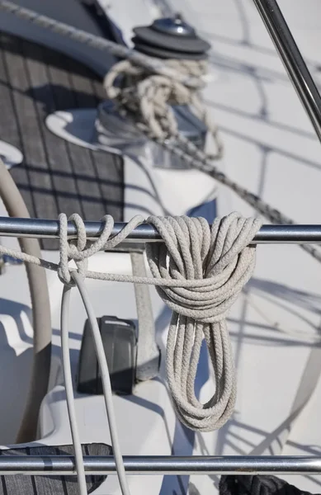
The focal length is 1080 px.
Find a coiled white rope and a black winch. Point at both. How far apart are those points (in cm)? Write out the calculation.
Coiled white rope: pixel (160, 97), depth ≈ 200.2 cm
Black winch: pixel (170, 40), depth ≈ 204.0 cm
Gap in the image plane ≈ 11.5 cm
Depth gap = 204.0 - 200.2 = 3.8 cm
Straight-line distance = sqrt(gap in the image plane^2 + depth gap^2) = sqrt(11.5^2 + 3.8^2) = 12.1 cm
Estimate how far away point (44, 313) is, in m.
1.470
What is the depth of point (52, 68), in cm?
223.0
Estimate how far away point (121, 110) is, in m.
2.036
